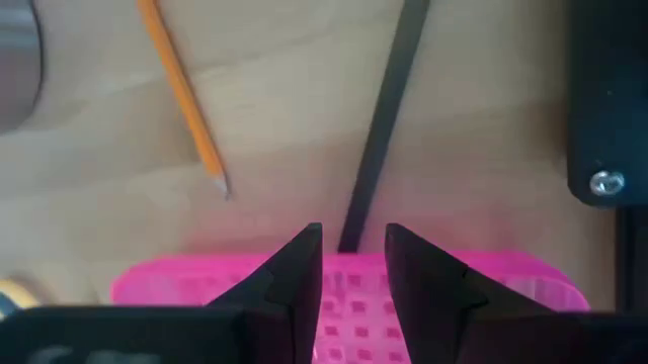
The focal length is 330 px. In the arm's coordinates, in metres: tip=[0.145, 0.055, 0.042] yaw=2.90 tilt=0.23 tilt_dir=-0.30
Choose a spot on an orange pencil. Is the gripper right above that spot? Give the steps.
Orange pencil: at (184, 96)
Spot straight below the gripper: (370, 183)
Gap right in the picture ≈ -0.096 m
Gap up in the picture ≈ 0.039 m
Picture right, in the arm's axes = (cos(yaw), sin(yaw)) = (cos(2.90), sin(2.90)) = (-0.971, 0.239)
Picture up, in the arm's axes = (-sin(yaw), cos(yaw)) = (-0.239, -0.971)
Move = gap right × picture right + gap up × picture up = -0.096 × (-0.971, 0.239) + 0.039 × (-0.239, -0.971) = (0.084, -0.061) m
Target = tip + move = (0.145, 0.055) + (0.084, -0.061) = (0.229, -0.006) m
Length of the move = √(0.084² + (-0.061)²) = 0.104 m
Lined up (within 0.02 m)? 0.104 ≥ 0.02, so no
